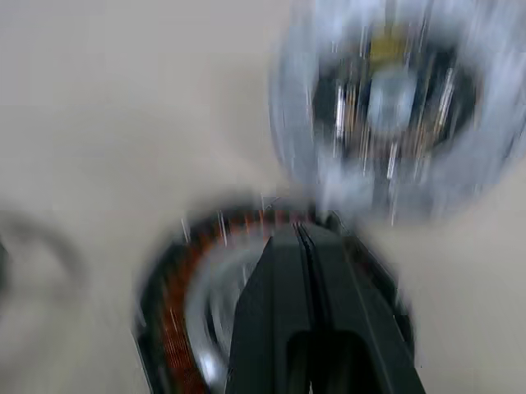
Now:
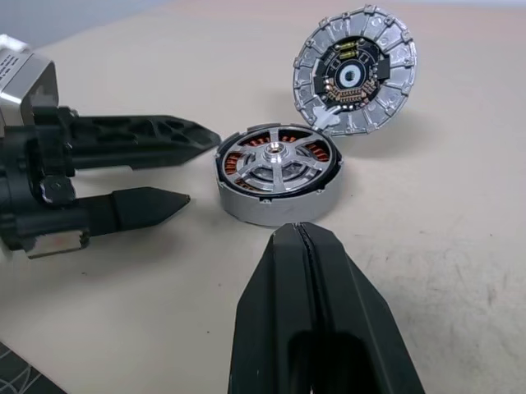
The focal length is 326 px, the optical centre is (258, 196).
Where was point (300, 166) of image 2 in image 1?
hidden
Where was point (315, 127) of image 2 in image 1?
[321, 203]
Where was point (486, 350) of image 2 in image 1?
out of view
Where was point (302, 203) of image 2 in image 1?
out of view
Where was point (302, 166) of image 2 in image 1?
hidden
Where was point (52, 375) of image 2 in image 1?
out of view
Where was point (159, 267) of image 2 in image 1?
out of view
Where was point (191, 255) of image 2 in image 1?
out of view
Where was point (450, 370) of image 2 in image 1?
out of view
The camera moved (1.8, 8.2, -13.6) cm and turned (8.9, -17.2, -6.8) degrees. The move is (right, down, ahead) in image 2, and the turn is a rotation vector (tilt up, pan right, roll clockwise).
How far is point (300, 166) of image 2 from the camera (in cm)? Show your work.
Match in image 1: hidden, so can't triangulate
Depth ≈ 23.1 cm
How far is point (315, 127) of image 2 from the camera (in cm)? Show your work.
Match in image 1: (321, 203)
Lens distortion: small
Without the rotation = (321, 203) rotated by (-8.9, 17.2, 6.8) degrees = (430, 273)
Parallax in y = 273 - 127 = 146 px
Pixels from centre = 273 - 196 = 77 px
Depth = (focal length · move down - pixels from centre · move ahead) / parallax = (326 · 8.2 - 77 · (-13.6)) / 146 = (2673.2 - (-1047.2)) / 146 = 3720.4 / 146 = 25.5 cm
